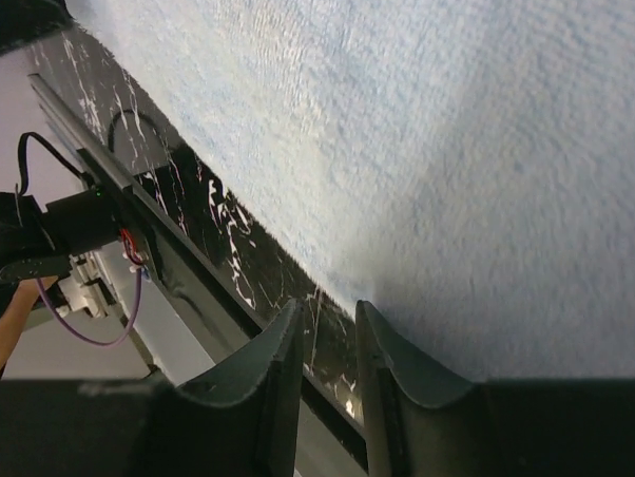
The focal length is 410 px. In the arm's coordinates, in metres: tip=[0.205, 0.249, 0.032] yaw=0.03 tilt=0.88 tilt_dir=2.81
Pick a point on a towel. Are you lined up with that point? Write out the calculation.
Towel: pixel (453, 157)
Where the gripper would land if it went straight down: (371, 284)
Gap right in the image: about 0.028 m
Gap up in the image: about 0.059 m
Image right, in the arm's axes = (cos(yaw), sin(yaw)) = (cos(0.03), sin(0.03)) = (1.000, 0.030)
Image up, in the arm's axes = (-sin(yaw), cos(yaw)) = (-0.030, 1.000)
Move = gap right * image right + gap up * image up = 0.028 * (1.000, 0.030) + 0.059 * (-0.030, 1.000) = (0.026, 0.060) m
New position = tip + move = (0.205, 0.249) + (0.026, 0.060) = (0.231, 0.309) m
Distance to move = sqrt(0.026^2 + 0.060^2) = 0.065 m
Lined up (within 0.02 m)? 0.065 >= 0.02, so no
